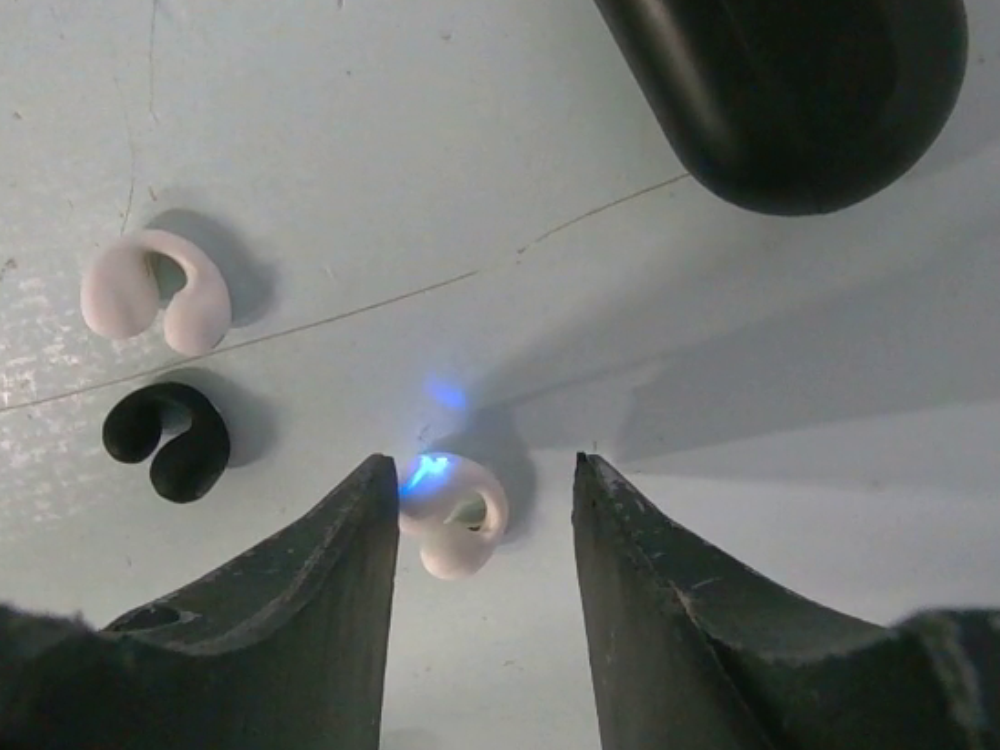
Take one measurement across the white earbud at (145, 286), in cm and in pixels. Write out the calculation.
Actual size ≈ 2.7 cm
Edge pixels: (86, 273), (231, 305)
Size in the image = √((231 - 86)² + (305 - 273)²) = 148 px
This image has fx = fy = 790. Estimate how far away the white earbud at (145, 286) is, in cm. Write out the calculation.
Distance = focal length · actual size / size in the image = 790 · 2.7 / 148 = 14.4 cm
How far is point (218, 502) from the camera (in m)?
0.180
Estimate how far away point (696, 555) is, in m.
0.095
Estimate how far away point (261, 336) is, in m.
0.159
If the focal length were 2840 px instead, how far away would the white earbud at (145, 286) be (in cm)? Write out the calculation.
Distance = focal length · actual size / size in the image = 2840 · 2.7 / 148 = 51.8 cm
